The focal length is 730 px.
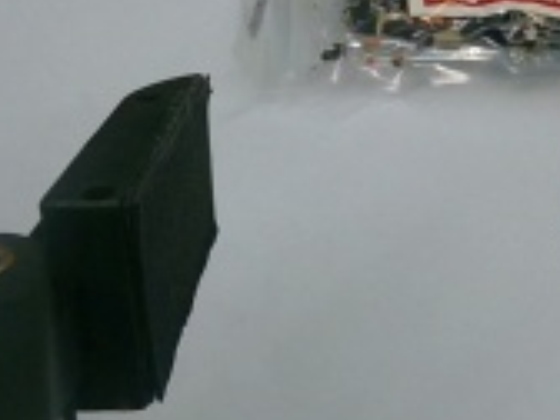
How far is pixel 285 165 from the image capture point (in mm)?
274

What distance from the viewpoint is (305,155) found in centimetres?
27.6

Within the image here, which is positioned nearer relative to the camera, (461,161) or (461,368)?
(461,368)

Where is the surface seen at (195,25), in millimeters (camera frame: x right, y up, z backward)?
(-37, 82, -321)

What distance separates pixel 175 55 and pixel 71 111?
5.0 centimetres

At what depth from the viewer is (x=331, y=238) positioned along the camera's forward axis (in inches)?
10.00

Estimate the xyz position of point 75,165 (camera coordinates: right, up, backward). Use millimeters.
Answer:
(-24, 5, -87)

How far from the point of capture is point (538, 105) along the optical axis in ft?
0.96

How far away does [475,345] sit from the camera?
230mm

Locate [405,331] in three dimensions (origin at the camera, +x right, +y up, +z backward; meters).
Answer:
(0.041, -0.039, -0.233)

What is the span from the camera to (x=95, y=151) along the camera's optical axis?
0.295ft

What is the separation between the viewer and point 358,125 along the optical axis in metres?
0.28

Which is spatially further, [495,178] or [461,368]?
[495,178]

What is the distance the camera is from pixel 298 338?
23.2 centimetres

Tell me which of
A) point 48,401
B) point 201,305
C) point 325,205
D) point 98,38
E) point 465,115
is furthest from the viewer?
point 98,38

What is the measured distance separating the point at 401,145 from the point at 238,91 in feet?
0.23

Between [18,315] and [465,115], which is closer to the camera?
[18,315]

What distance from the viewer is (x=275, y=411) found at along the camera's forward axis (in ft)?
0.71

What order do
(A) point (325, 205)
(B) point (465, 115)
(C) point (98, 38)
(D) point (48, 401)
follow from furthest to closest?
(C) point (98, 38), (B) point (465, 115), (A) point (325, 205), (D) point (48, 401)

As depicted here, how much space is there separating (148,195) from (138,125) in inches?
0.66

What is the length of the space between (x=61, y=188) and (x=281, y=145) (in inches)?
7.90

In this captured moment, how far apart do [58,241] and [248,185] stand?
0.19 m

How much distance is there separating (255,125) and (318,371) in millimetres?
105
